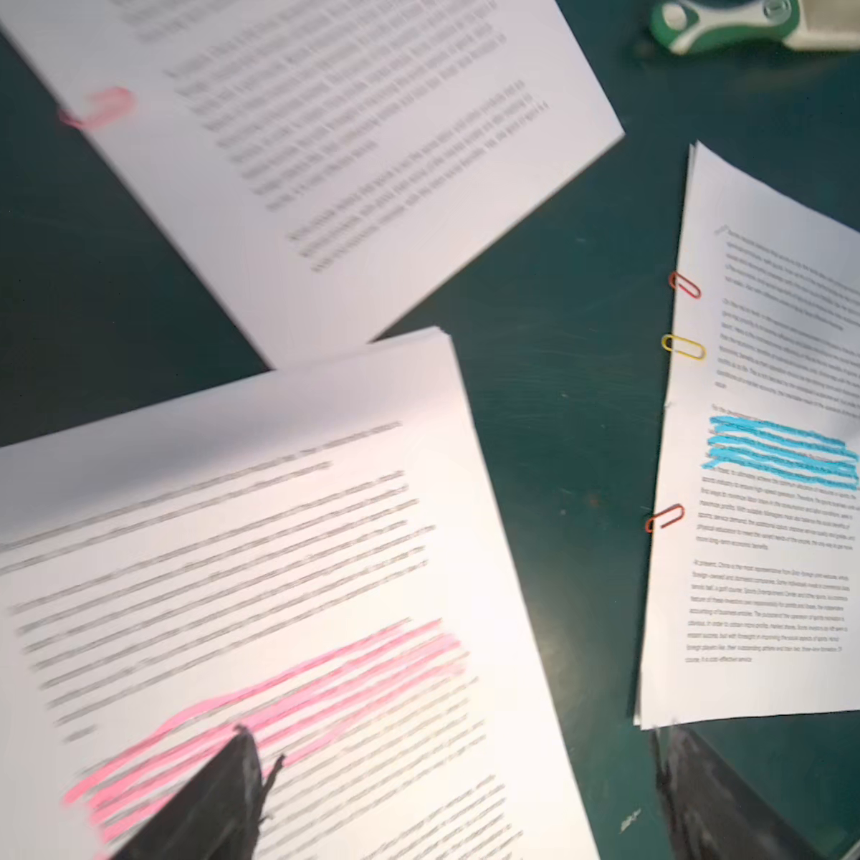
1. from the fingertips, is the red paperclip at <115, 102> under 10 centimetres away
no
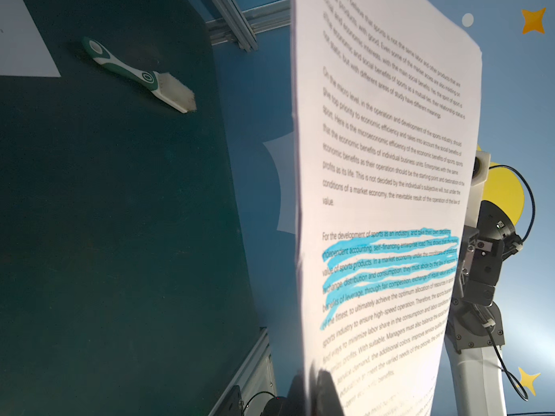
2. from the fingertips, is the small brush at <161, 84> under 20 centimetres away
no
